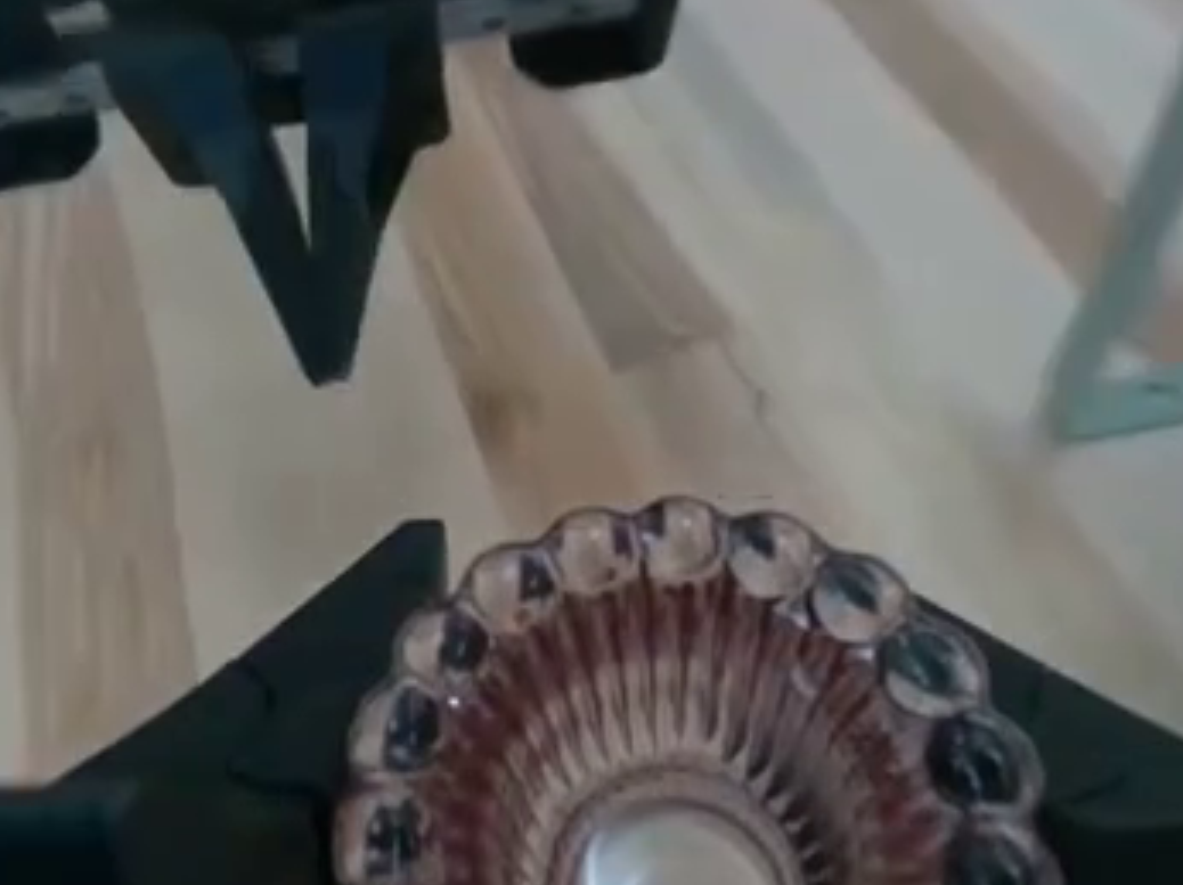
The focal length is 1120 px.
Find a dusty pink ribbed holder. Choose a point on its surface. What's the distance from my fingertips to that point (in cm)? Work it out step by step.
Where the fingertips would meet: at (610, 571), depth ≈ 10.9 cm
Dusty pink ribbed holder: at (688, 784), depth ≈ 7.4 cm
Forward = object depth − fingertip depth = 7.4 − 10.9 = -3.5 cm
Right of the fingertips ≈ 0.2 cm
Down from the fingertips ≈ 0.8 cm
Distance = √(forward² + right² + down²) = √((-3.5)² + 0.2² + 0.8²) = 3.6 cm
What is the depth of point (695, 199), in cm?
35.9
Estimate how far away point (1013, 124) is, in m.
0.356
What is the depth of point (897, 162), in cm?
35.4
